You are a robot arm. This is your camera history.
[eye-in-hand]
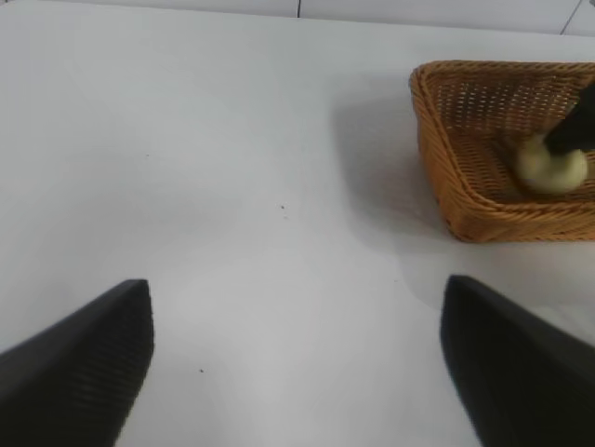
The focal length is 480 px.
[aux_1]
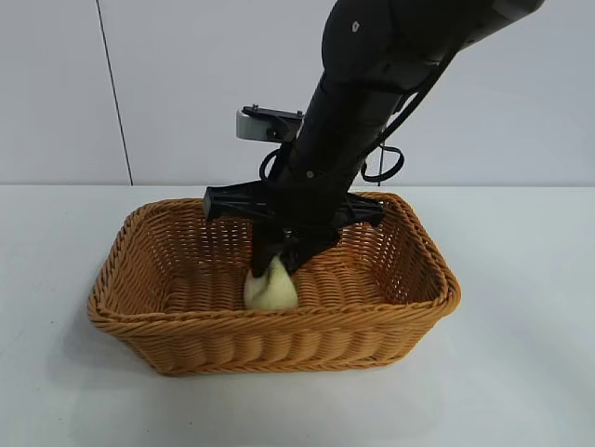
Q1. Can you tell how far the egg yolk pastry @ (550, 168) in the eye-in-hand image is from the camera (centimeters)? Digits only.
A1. 44.9

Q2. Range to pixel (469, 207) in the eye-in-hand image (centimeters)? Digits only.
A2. 37.0

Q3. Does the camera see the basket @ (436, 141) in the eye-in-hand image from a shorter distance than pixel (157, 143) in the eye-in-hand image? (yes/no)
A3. Yes.

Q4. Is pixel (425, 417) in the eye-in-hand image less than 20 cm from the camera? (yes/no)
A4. No.

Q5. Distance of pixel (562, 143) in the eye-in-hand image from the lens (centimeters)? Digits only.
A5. 42.9

